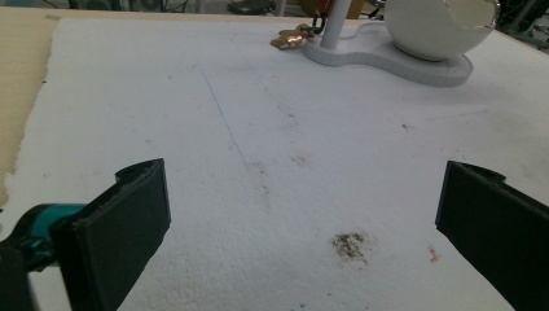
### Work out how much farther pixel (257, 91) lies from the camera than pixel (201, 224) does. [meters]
0.110 m

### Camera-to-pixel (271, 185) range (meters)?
0.196 m

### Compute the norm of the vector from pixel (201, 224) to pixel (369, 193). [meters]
0.121 m

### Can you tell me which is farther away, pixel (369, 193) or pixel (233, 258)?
pixel (369, 193)

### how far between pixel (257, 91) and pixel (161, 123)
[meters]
0.099 m

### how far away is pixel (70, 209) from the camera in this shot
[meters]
0.072 m

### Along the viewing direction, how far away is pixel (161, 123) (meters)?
0.220 m

